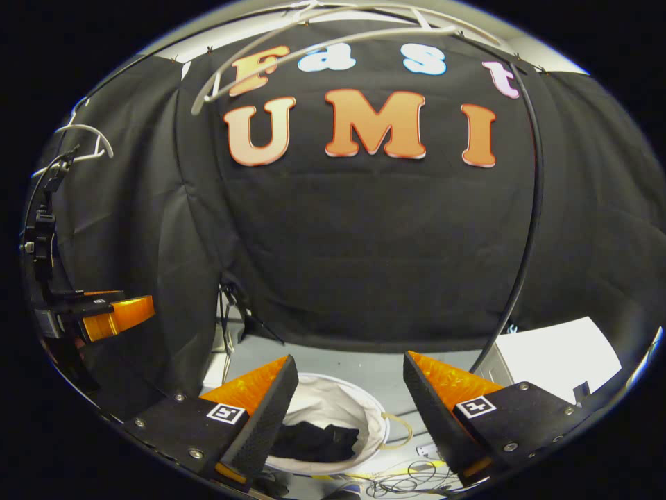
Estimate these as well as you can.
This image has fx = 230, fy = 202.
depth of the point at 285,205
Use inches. Roughly 35.2 inches
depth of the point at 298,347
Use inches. Roughly 43.6 inches
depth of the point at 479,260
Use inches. Roughly 31.5 inches
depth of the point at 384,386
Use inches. Roughly 34.0 inches
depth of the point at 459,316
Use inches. Roughly 35.9 inches
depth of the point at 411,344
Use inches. Roughly 40.3 inches
